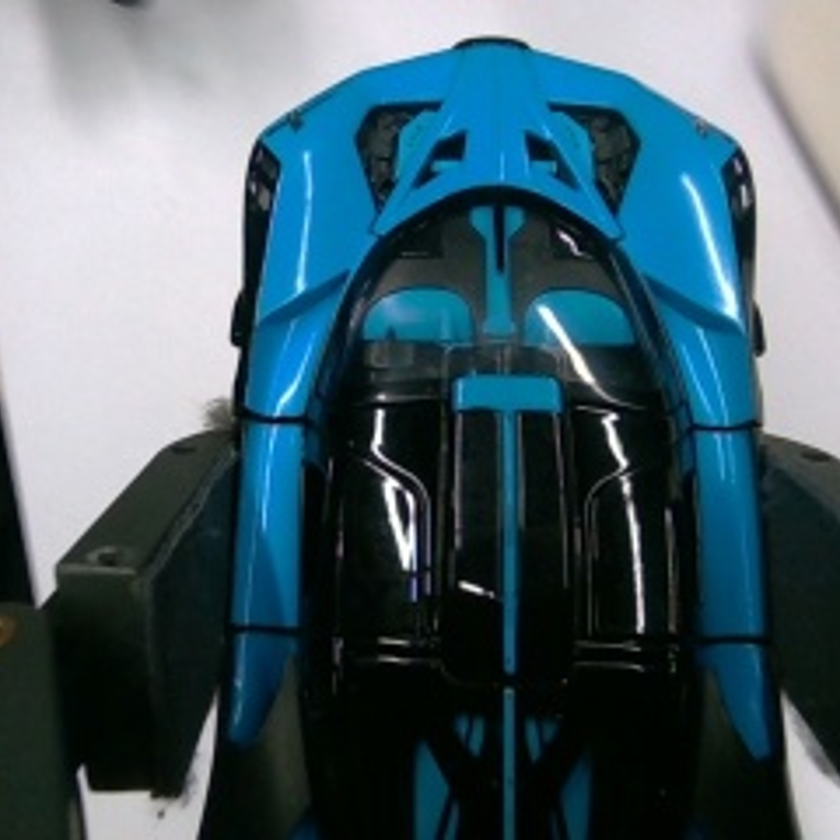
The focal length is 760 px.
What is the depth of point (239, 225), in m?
0.262
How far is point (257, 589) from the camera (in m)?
0.078
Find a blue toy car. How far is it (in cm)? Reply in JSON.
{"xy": [498, 579], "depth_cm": 7.4}
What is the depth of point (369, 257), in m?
0.085
